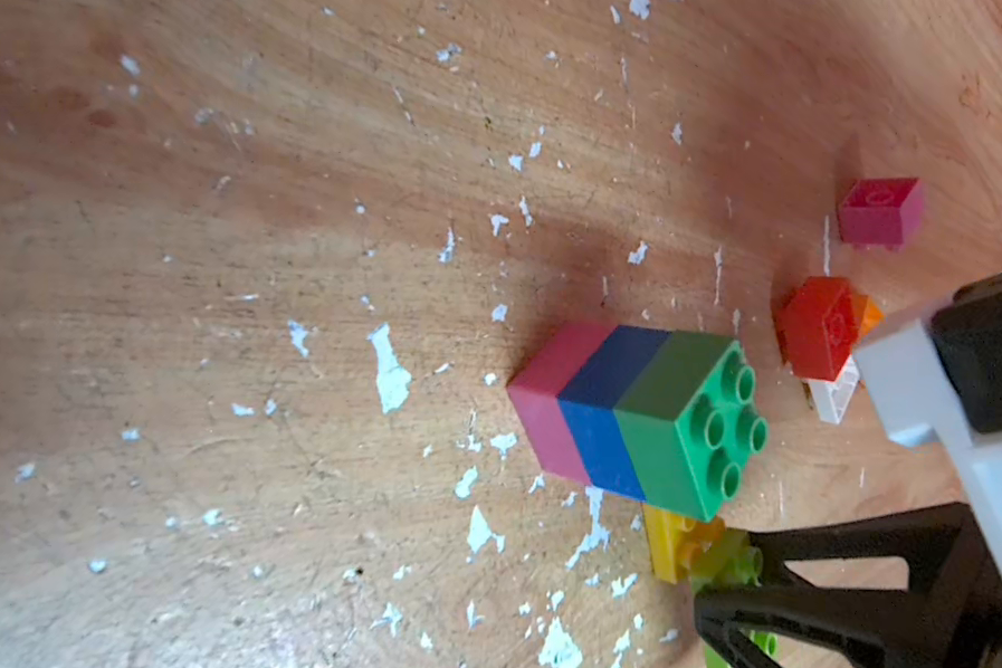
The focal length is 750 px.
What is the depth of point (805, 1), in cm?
32.9
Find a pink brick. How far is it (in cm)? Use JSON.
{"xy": [880, 215], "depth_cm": 36.0}
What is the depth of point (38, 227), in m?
0.125
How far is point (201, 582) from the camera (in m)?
0.150
